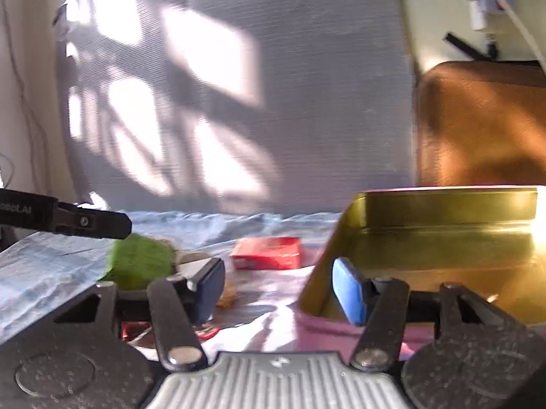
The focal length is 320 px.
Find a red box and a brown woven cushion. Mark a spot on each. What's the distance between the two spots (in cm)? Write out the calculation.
Red box: at (268, 253), depth ≈ 39.8 cm
Brown woven cushion: at (506, 130), depth ≈ 36.9 cm
Gap in the image plane ≈ 38.5 cm
Depth gap = 39.8 − 36.9 = 2.9 cm
Total distance = √(gap in the image plane² + depth gap²) = √(38.5² + 2.9²) = 38.6 cm
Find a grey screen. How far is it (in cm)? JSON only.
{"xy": [243, 88], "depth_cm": 49.9}
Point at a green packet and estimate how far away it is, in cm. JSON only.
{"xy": [139, 262], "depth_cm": 33.1}
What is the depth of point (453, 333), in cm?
5.8
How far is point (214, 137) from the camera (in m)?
0.542
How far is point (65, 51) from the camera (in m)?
0.589
